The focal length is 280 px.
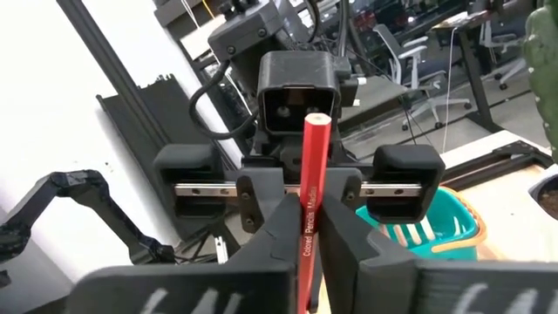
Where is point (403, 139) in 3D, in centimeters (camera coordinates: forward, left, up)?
(296.0, -124.6, 18.6)

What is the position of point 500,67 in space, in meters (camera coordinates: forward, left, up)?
(3.096, -2.382, 0.986)

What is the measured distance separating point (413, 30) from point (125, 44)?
10.603 ft

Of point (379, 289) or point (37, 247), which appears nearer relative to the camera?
point (379, 289)

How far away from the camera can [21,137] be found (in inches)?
105.12

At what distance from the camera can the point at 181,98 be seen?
11.279 feet

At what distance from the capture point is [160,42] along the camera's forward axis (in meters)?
3.496

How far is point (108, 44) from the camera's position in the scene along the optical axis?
0.610 metres

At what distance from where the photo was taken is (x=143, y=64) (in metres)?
3.343

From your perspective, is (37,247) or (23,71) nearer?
(23,71)

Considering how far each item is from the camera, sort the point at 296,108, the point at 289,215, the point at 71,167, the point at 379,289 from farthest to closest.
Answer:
the point at 71,167, the point at 296,108, the point at 289,215, the point at 379,289

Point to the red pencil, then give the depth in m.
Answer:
(311, 193), 0.094 m

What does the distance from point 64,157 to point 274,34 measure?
3248 mm

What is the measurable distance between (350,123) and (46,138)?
2947 mm

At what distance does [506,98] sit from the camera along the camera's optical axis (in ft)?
8.885

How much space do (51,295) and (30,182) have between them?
1500 mm

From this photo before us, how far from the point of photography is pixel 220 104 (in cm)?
365.8

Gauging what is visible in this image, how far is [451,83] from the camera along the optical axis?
9.974 feet
